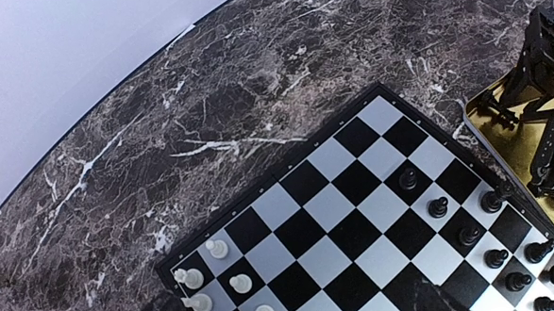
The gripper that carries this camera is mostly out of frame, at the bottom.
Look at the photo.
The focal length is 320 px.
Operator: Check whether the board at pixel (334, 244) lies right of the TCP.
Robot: yes
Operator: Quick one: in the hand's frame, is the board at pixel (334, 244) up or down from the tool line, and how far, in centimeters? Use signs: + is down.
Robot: 9
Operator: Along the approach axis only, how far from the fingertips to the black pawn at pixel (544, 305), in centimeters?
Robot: 5
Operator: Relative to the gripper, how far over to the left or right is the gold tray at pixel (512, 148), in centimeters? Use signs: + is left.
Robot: -21
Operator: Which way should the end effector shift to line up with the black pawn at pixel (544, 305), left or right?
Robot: right
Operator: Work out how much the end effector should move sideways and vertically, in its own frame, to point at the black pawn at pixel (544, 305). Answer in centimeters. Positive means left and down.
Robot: -19, 11
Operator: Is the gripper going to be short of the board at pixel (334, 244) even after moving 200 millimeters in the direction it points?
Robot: no
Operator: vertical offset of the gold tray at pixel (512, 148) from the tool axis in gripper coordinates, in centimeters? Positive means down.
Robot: 3
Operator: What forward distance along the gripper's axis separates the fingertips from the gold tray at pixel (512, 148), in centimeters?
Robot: 18
